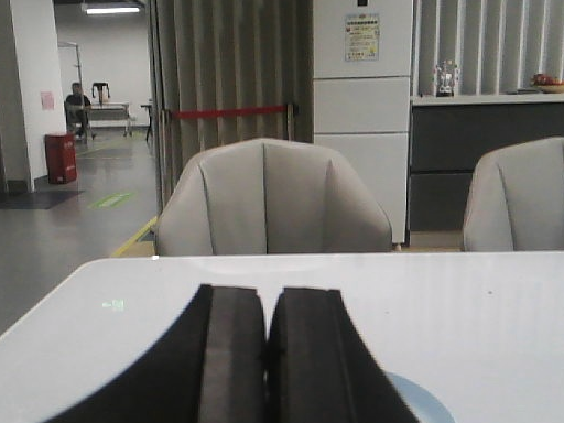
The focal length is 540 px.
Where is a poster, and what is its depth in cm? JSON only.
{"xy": [361, 24], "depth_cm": 293.7}
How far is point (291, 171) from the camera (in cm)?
118.3
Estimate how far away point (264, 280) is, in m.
0.811
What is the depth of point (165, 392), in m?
0.077
